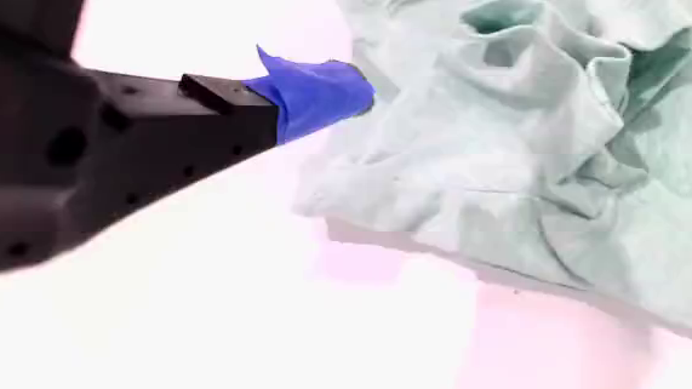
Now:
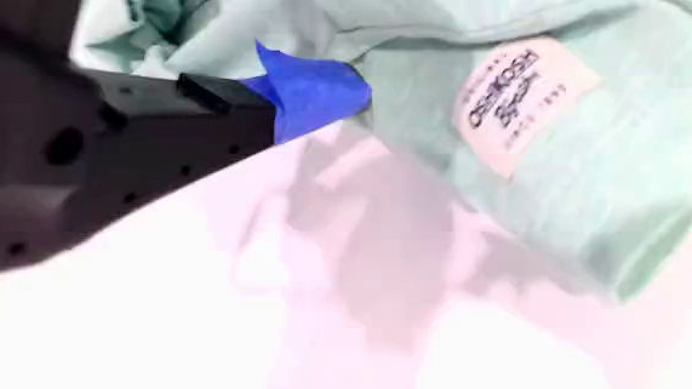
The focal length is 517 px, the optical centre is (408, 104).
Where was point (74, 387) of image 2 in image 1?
out of view
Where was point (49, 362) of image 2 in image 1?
out of view
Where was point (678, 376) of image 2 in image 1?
out of view
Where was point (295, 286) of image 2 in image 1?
out of view
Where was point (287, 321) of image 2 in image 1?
out of view
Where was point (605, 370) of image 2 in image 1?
out of view
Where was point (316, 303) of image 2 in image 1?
out of view
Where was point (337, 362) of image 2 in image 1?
out of view
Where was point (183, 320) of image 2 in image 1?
out of view
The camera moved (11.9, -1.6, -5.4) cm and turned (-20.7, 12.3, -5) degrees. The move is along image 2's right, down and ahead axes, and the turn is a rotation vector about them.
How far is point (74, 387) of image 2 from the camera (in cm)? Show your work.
Match in image 1: out of view, so can't triangulate
Depth ~ 21.6 cm
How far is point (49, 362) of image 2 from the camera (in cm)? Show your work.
Match in image 1: out of view, so can't triangulate
Depth ~ 22.8 cm
